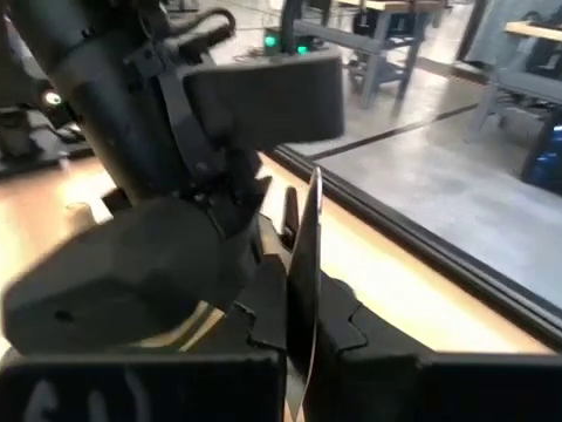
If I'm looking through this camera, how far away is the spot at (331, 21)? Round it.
3.6 m

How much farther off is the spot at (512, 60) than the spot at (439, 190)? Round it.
0.4 m

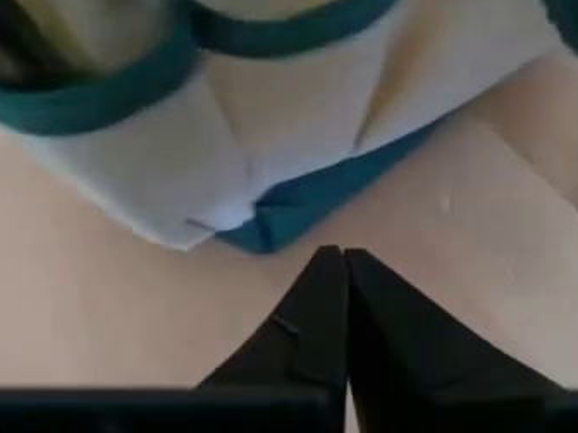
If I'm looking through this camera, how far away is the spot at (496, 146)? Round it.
0.2 m

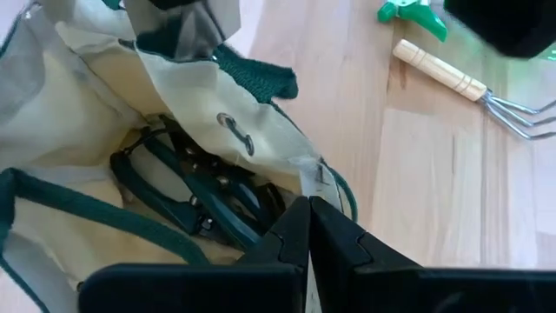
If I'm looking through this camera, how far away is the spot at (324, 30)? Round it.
0.3 m

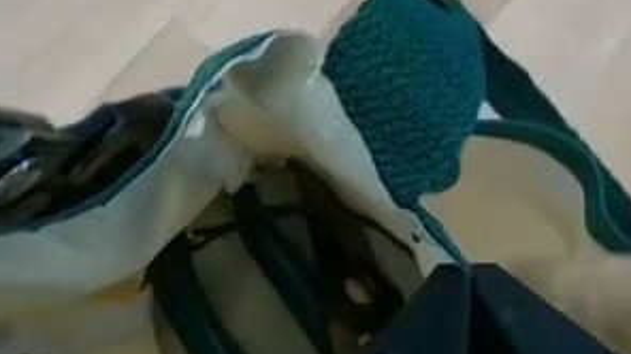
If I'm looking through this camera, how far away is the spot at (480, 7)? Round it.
0.3 m

